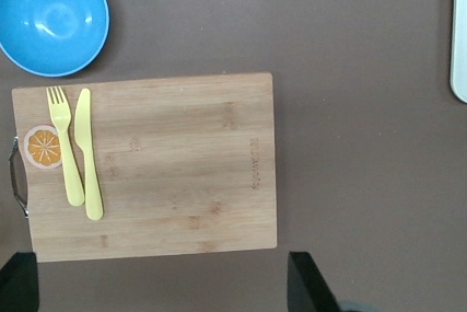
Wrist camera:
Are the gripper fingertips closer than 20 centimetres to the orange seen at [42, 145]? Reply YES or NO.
NO
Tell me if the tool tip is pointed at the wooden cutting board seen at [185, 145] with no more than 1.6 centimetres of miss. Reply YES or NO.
NO
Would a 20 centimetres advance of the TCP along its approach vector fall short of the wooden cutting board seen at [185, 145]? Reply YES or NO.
YES
